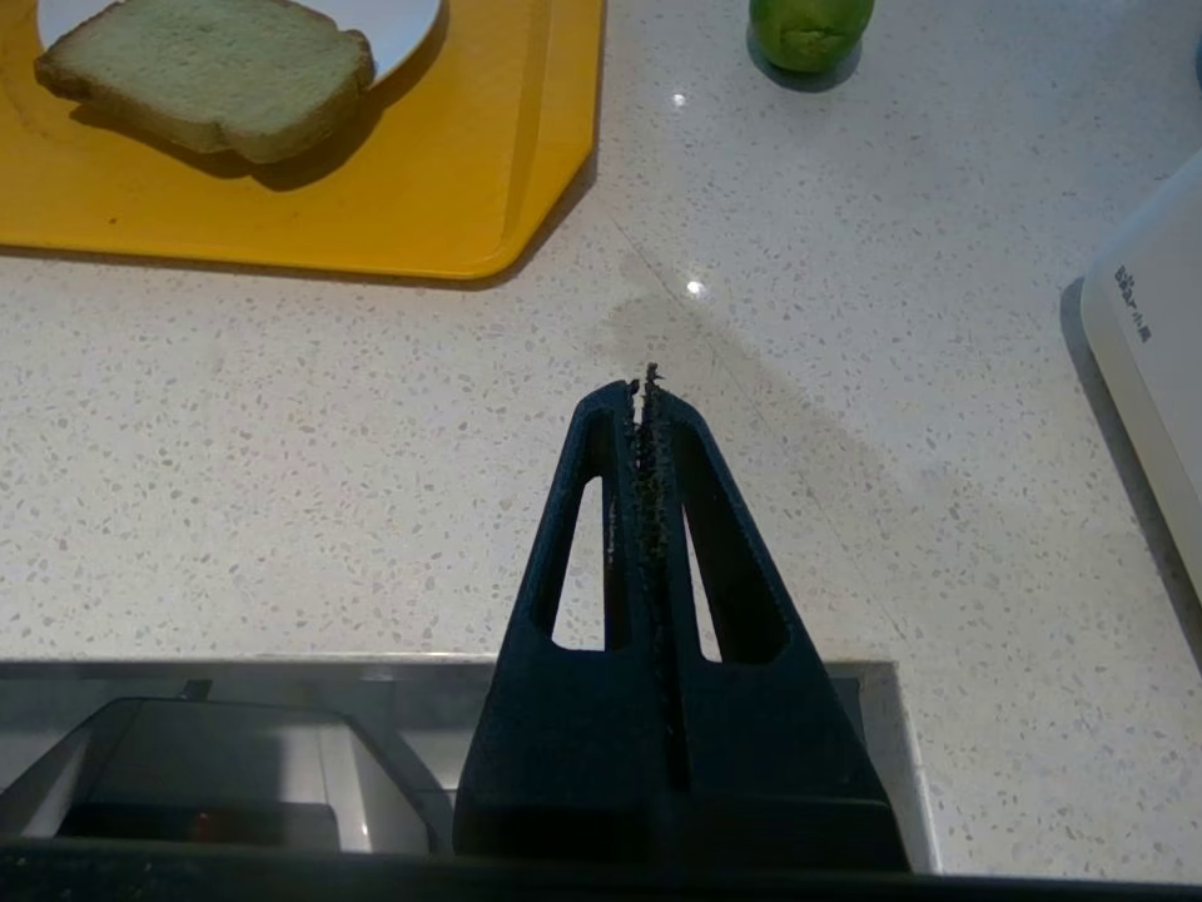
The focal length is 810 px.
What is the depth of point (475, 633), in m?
0.30
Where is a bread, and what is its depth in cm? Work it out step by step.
Pixel: (238, 77)
Edge pixels: (38, 81), (372, 81)
Apparent size = 372 - 38 = 334 px
Actual size ≈ 15.6 cm
Depth = focal length × actual size / apparent size = 810 × 15.6 / 334 = 37.8 cm
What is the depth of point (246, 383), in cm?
33.7
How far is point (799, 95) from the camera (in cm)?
42.2
